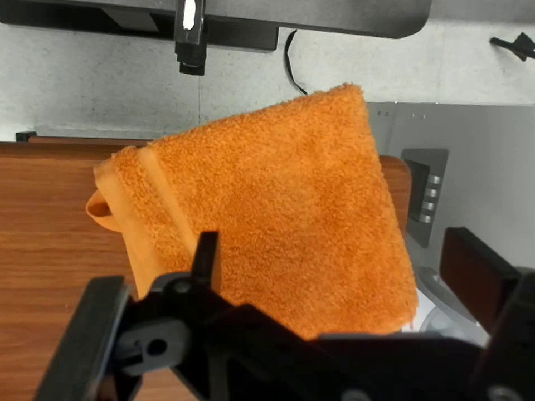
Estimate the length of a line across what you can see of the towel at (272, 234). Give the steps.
True span ≈ 17.3 cm
Edges: (133, 273), (392, 202)
Apparent span = √((392 − 133)² + (273 − 202)²) = 269 px
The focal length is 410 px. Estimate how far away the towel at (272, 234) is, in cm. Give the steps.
Distance = focal length × true span / apparent span = 410 × 17.3 / 269 = 26.4 cm
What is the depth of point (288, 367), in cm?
7.8
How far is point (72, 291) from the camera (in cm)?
29.2
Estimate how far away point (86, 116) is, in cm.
95.5
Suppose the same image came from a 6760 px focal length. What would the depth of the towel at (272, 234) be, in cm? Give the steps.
Distance = focal length × true span / apparent span = 6760 × 17.3 / 269 = 434.8 cm
